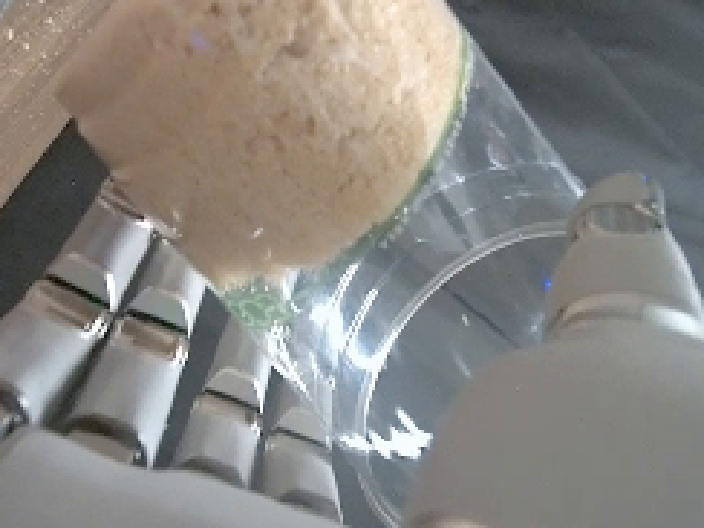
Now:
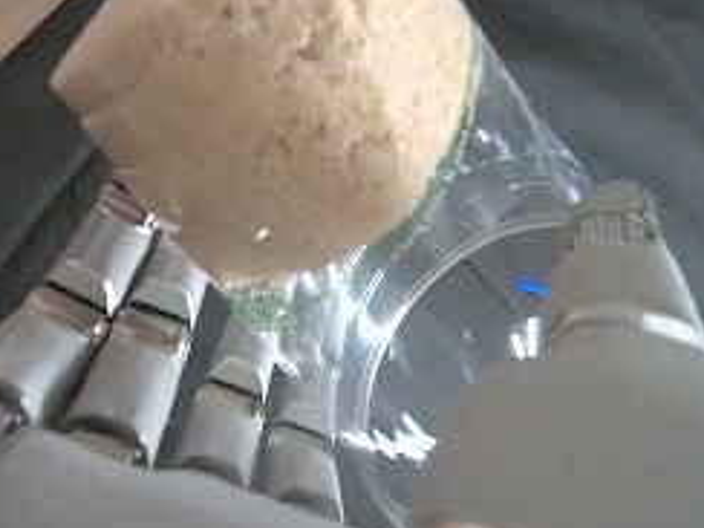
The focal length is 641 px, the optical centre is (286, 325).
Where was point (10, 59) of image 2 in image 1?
[39, 161]
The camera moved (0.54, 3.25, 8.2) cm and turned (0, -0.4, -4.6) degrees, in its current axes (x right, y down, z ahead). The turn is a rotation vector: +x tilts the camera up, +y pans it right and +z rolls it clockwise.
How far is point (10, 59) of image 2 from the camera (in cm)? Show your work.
Match in image 1: (39, 161)
Lens distortion: small, but non-square pixels can throw off triangulation
Depth by eye ~ 46.4 cm
